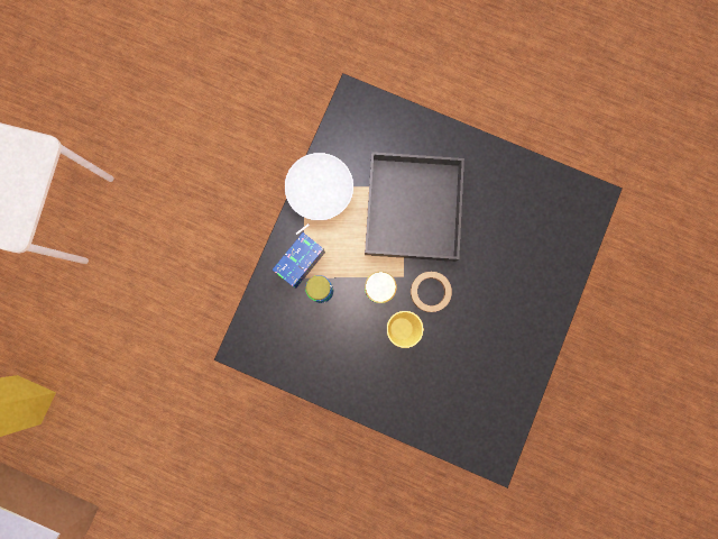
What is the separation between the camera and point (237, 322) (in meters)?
1.46

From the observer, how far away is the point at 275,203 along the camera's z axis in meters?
2.40

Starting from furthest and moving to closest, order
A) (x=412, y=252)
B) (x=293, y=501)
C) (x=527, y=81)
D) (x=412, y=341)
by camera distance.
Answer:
(x=527, y=81) > (x=293, y=501) > (x=412, y=252) > (x=412, y=341)

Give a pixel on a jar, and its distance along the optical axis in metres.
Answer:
(319, 289), 1.327 metres

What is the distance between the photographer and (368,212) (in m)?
1.44

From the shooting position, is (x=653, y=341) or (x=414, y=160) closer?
(x=414, y=160)

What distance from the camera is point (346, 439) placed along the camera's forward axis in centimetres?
229.8

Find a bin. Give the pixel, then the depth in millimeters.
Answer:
(414, 207), 1490 millimeters

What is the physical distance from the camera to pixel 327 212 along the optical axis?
4.836ft

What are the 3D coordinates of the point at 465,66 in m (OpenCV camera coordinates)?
(0.485, -0.927, 2.475)

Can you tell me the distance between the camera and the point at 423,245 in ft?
4.85

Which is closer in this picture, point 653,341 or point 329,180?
point 329,180

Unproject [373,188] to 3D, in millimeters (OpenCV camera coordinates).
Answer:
(39, -225, 1495)

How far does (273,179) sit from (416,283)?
1191 mm

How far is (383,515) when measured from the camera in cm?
226.7

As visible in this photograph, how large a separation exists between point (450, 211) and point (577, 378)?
125.7 cm

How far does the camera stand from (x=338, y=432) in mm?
2301

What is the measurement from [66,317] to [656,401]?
257.2 cm

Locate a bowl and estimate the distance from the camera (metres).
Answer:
[319,186], 1.494 metres

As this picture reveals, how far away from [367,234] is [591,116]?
1572 mm
